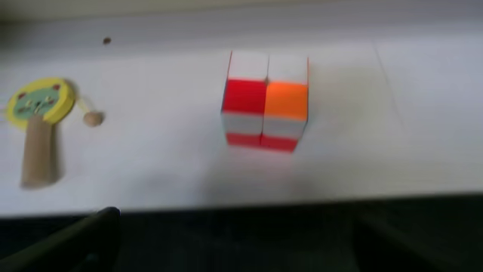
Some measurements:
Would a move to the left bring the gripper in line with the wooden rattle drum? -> Yes
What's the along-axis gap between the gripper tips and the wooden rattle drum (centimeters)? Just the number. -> 11.1
